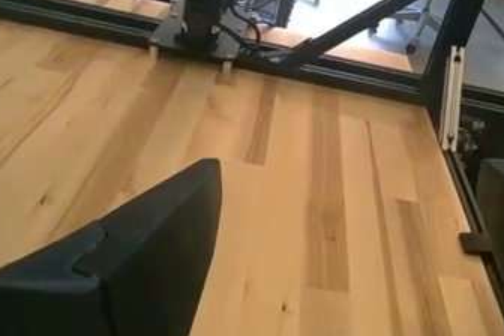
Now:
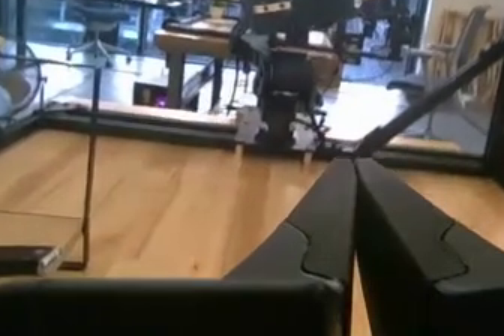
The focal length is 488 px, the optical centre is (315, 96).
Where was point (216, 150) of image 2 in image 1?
[132, 48]
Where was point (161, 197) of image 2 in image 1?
[41, 107]
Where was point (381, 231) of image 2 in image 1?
on the gripper
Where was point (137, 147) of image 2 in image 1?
[41, 39]
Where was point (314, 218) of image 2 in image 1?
on the gripper
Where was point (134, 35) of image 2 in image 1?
out of view
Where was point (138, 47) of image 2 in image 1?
out of view
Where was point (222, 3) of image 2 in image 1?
out of view
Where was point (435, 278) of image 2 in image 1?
on the gripper
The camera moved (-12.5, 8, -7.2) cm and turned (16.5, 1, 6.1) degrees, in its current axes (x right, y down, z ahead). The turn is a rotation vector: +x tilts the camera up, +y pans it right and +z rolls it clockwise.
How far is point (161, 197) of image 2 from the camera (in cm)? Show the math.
In image 1: (41, 107)
Lens distortion: small
Without the rotation = (41, 107) rotated by (-16.5, -1, -6.1) degrees = (24, 286)
Parallax in x = 24 - 161 = -137 px
Pixels from centre = 24 - 315 = -291 px
Depth = (focal length · move right - pixels from centre · move ahead) / parallax = (488 · (-12.5) - (-291) · (-7.2)) / (-137) = (-6100 - 2095.2) / (-137) = -8195.2 / (-137) = 59.8 cm
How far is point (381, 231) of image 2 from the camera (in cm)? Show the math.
In image 1: it moves with the camera, so can't triangulate
Depth by eye ≈ 7.8 cm
